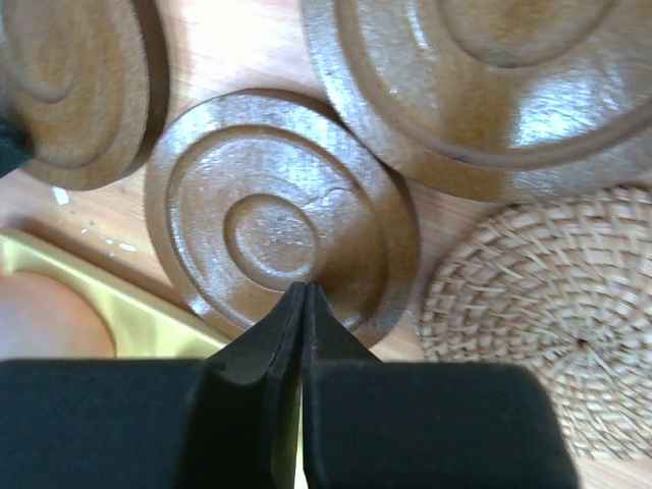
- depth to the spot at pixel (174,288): 19.2 centimeters
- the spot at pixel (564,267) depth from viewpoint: 12.3 centimeters
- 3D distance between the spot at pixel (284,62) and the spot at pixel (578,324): 12.8 centimeters
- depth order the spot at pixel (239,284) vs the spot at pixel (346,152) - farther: The spot at pixel (239,284)
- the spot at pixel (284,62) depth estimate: 12.4 centimeters
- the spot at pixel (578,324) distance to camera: 13.0 centimeters
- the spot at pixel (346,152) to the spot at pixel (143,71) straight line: 7.4 centimeters
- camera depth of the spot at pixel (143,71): 13.2 centimeters
